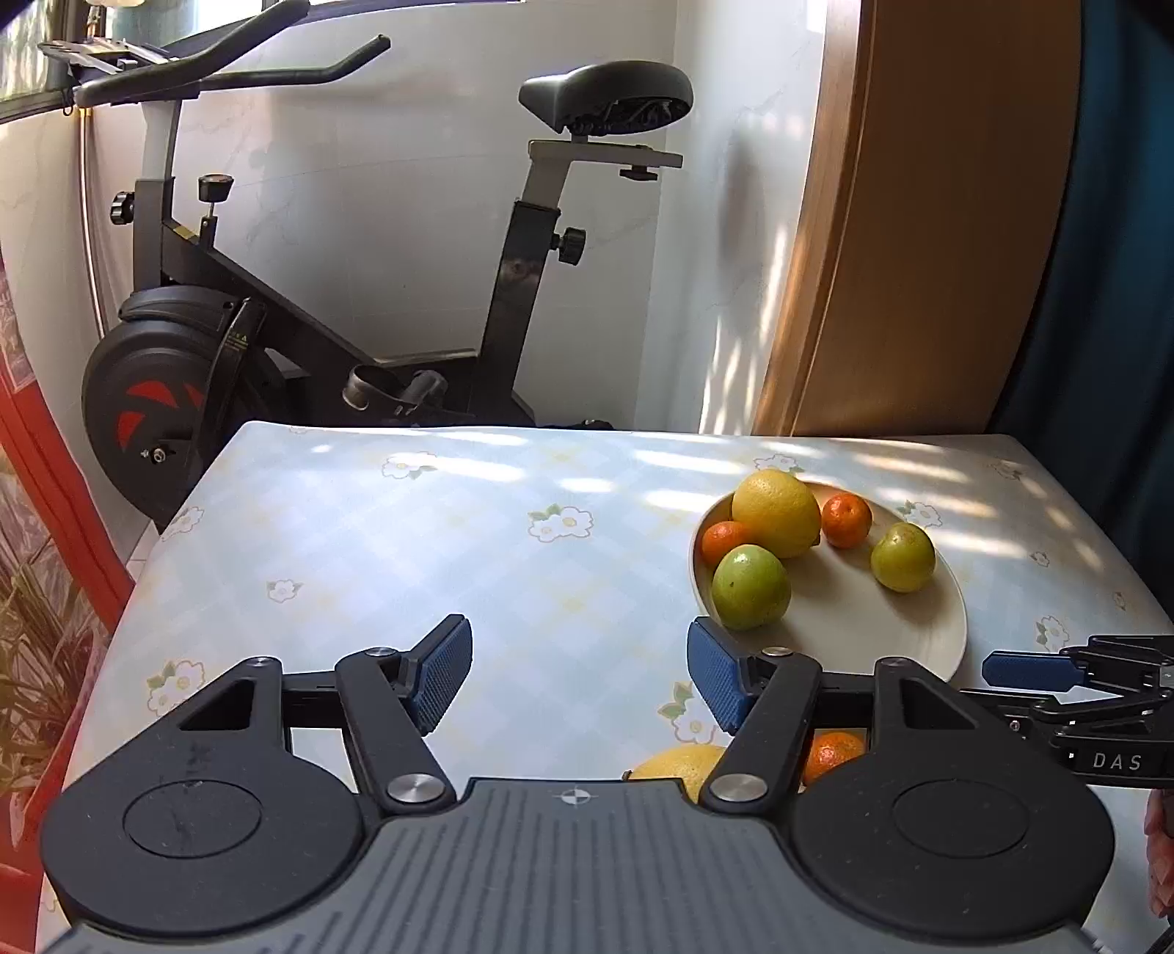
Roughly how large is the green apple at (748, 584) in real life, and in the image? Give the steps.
Physical size ≈ 4.6 cm
Edge pixels: (735, 547), (762, 624)
Size in pixels = √((762 - 735)² + (624 - 547)²) = 82 px
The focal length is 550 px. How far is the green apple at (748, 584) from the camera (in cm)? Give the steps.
Depth = focal length · physical size / size in pixels = 550 · 4.6 / 82 = 30.9 cm
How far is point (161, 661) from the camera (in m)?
0.257
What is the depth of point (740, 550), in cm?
30.0
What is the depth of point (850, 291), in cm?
43.2
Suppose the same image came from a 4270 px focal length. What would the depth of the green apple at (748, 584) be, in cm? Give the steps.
Depth = focal length · physical size / size in pixels = 4270 · 4.6 / 82 = 239.5 cm
